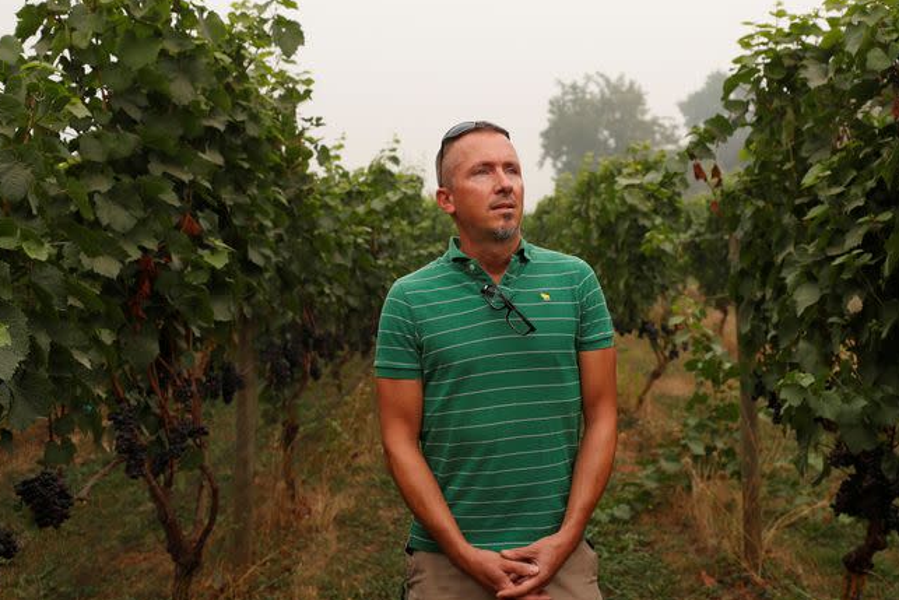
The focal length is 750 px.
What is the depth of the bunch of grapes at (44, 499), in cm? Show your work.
Edge pixels: (33, 474), (61, 526)
True span ≈ 21.6 cm
Span in pixels = sqrt((61 - 33)^2 + (526 - 474)^2) = 59 px
Depth = focal length * true span / span in pixels = 750 * 21.6 / 59 = 274.6 cm
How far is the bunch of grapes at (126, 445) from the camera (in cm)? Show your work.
Edge pixels: (119, 402), (137, 479)
True span ≈ 31.7 cm
Span in pixels = sqrt((137 - 119)^2 + (479 - 402)^2) = 79 px
Depth = focal length * true span / span in pixels = 750 * 31.7 / 79 = 300.9 cm
